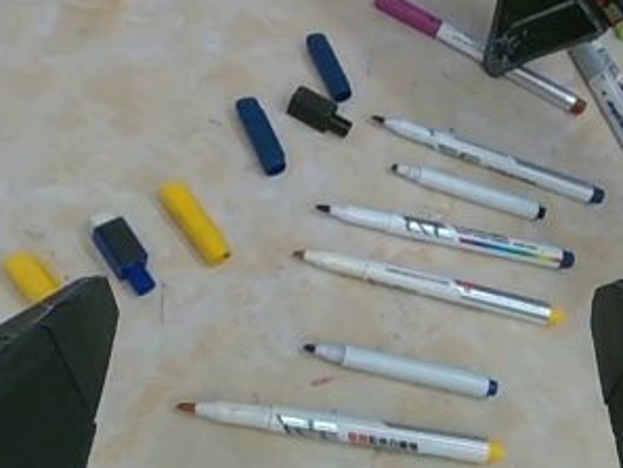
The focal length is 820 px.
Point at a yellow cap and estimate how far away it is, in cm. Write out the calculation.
Position in the image: (198, 225)
Edge pixels: (168, 185), (224, 261)
Apparent size = √((224 - 168)² + (261 - 185)²) = 94 px
True size ≈ 4.3 cm
Distance from the camera = focal length × true size / apparent size = 820 × 4.3 / 94 = 37.5 cm
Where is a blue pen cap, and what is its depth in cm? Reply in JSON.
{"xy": [252, 116], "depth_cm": 40.4}
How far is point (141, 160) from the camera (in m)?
0.380
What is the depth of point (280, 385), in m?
0.337
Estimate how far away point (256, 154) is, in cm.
39.7
